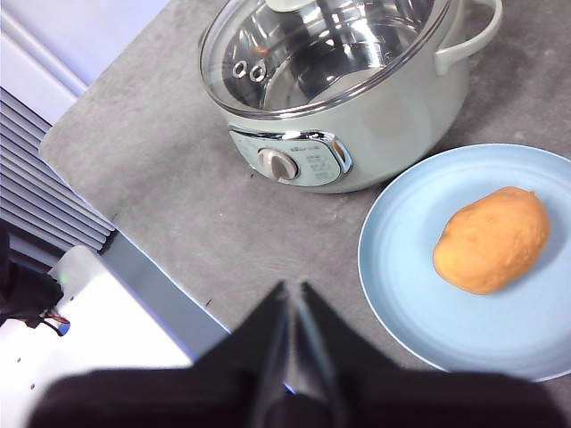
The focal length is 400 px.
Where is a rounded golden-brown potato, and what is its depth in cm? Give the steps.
Position in the image: (491, 242)
Edge pixels: (436, 270), (547, 215)
Size in the image = √((547 − 436)² + (270 − 215)²) = 124 px
True size ≈ 8.7 cm
Distance from the camera = focal length × true size / size in the image = 400 × 8.7 / 124 = 28.1 cm
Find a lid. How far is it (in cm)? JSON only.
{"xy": [272, 64], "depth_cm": 46.2}
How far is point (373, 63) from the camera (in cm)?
46.6
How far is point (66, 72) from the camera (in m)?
1.30
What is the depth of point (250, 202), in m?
0.47
